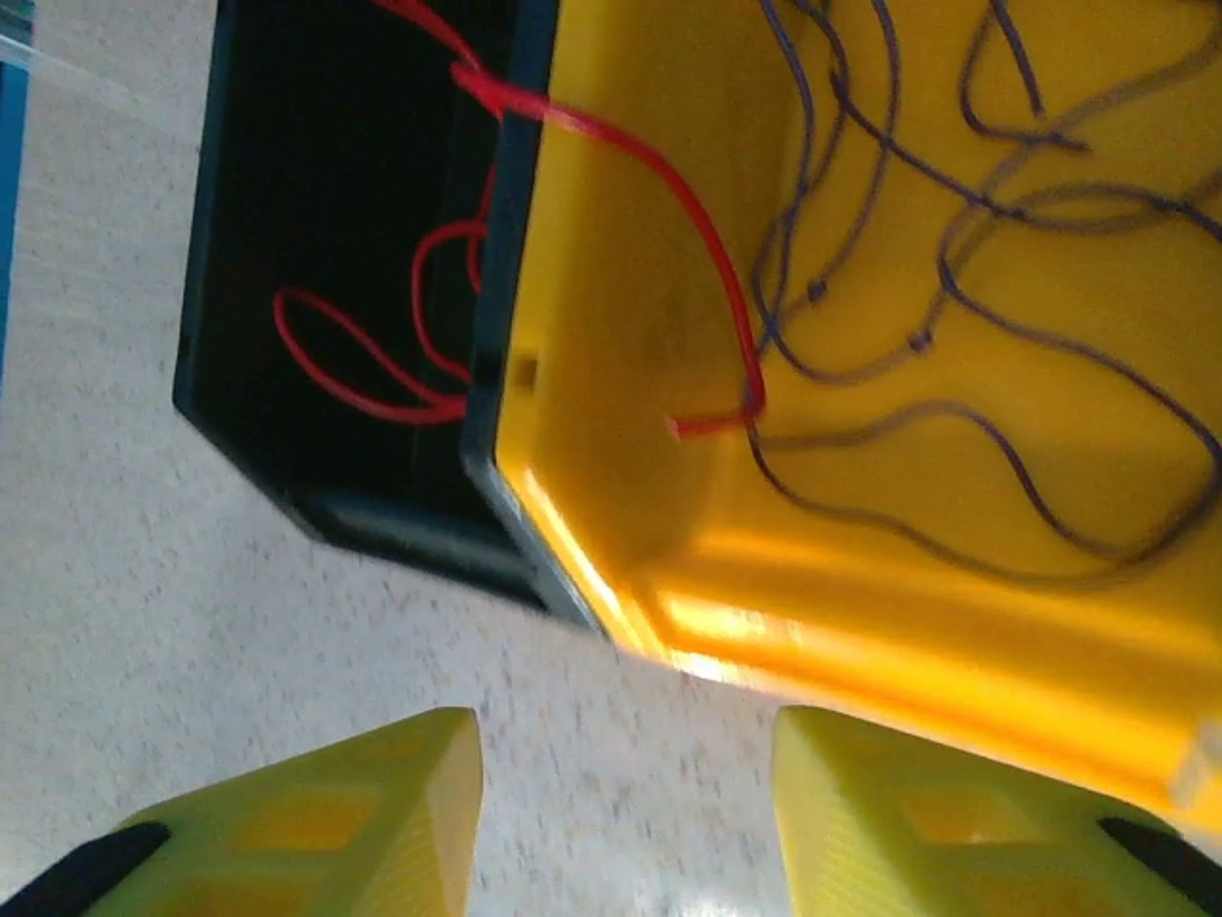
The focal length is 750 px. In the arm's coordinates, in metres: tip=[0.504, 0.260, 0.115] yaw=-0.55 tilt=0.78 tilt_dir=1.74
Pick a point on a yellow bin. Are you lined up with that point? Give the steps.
Yellow bin: pixel (860, 612)
Going straight down, the gripper lands at: (794, 673)
Error right in the image ~ 0.012 m
Error up in the image ~ 0.012 m
Image right, in the arm's axes = (cos(yaw), sin(yaw)) = (cos(-0.55), sin(-0.55)) = (0.853, -0.523)
Image up, in the arm's axes = (-sin(yaw), cos(yaw)) = (0.523, 0.853)
Move = error right * image right + error up * image up = 0.012 * (0.853, -0.523) + 0.012 * (0.523, 0.853) = (0.017, 0.004) m
New position = tip + move = (0.504, 0.260) + (0.017, 0.004) = (0.521, 0.264) m
Length of the move = sqrt(0.017**2 + 0.004**2) = 0.017 m
Lined up (within 0.02 m)? 0.017 < 0.02, so yes
